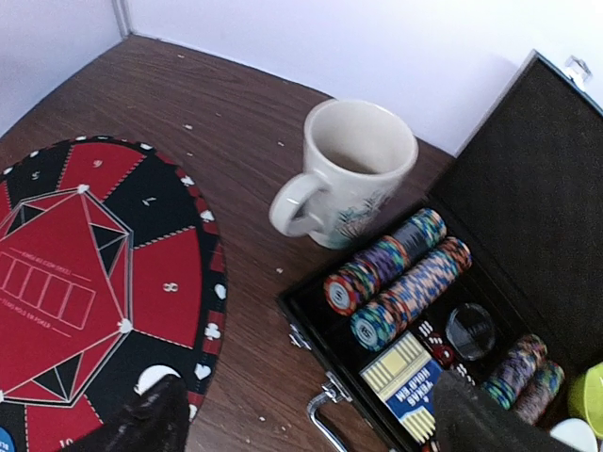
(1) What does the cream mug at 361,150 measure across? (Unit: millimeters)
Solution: Something like 76 mm.
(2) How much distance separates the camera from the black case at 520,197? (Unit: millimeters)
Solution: 277 mm.
